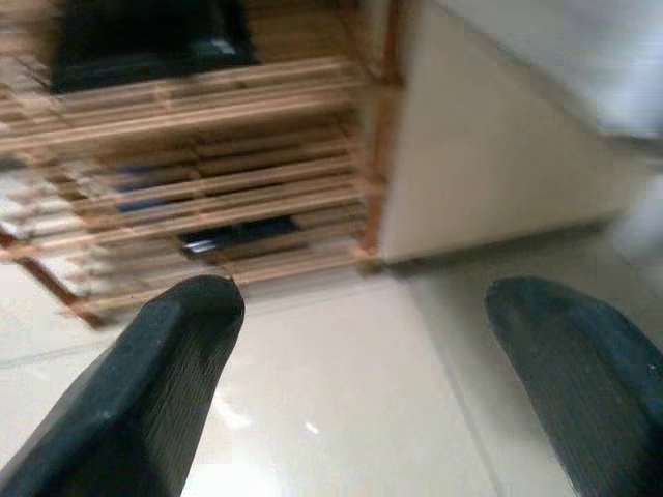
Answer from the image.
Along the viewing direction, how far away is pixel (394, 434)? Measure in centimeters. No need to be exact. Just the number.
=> 72
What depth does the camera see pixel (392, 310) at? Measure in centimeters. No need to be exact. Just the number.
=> 84
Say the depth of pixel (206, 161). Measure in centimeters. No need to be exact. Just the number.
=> 81
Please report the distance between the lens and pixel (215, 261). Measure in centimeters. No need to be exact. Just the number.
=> 88
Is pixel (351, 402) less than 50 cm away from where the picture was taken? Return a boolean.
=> False
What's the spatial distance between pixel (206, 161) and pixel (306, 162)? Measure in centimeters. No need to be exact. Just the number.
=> 19
